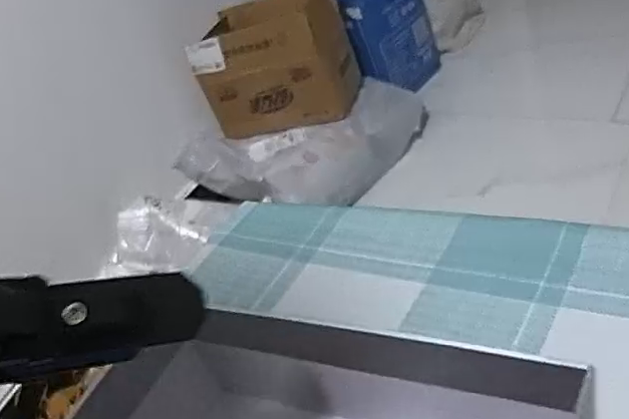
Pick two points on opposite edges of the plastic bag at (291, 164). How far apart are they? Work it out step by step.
True size ~ 43.2 cm
Edges: (214, 191), (424, 120)
Apparent size = sqrt((424 - 214)**2 + (191 - 120)**2) = 222 px
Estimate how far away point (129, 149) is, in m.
1.073
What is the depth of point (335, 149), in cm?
105.9
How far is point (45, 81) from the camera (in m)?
0.898
